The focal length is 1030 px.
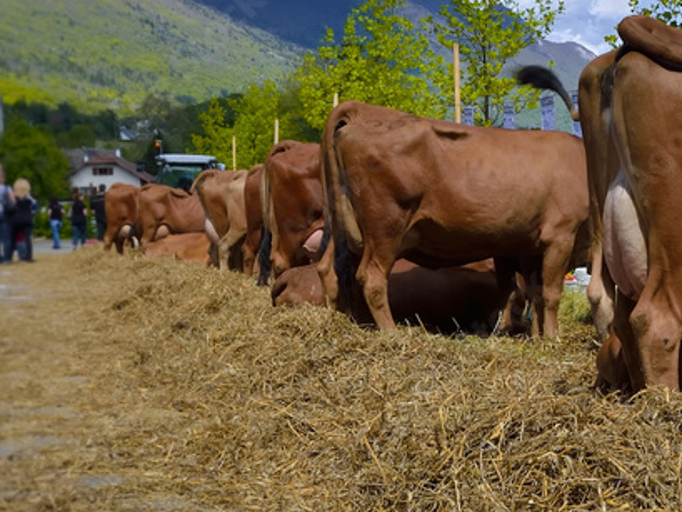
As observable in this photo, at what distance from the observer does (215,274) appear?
15.4 m

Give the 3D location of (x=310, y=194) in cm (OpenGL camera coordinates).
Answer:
(-36, 81, -1372)

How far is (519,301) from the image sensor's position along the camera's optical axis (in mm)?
10119

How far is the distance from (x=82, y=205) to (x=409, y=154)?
9.67 m

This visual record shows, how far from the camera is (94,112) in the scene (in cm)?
294

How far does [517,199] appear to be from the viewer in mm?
9606

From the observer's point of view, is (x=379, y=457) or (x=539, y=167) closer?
(x=379, y=457)

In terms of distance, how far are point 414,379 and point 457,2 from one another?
16.2 metres

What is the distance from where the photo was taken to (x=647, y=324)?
16.2 feet

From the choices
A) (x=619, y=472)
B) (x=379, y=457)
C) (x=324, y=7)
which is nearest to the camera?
(x=619, y=472)

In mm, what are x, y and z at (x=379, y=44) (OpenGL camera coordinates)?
(906, 5052, -24561)

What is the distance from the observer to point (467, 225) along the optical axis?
31.8 feet

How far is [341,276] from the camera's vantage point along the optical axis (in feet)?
35.4

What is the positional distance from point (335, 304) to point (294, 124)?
78.3 feet

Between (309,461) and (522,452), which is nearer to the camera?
(522,452)

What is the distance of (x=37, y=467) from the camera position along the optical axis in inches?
197

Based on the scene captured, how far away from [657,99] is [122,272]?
13608 mm

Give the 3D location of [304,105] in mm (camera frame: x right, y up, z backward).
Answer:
(-941, 4009, -27878)

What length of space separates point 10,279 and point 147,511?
1191 mm

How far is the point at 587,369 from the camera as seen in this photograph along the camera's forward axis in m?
6.31

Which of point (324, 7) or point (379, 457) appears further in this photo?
point (324, 7)

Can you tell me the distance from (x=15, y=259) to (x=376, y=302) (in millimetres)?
5776

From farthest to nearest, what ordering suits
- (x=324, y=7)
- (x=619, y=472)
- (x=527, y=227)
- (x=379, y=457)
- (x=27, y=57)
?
(x=324, y=7)
(x=527, y=227)
(x=379, y=457)
(x=619, y=472)
(x=27, y=57)
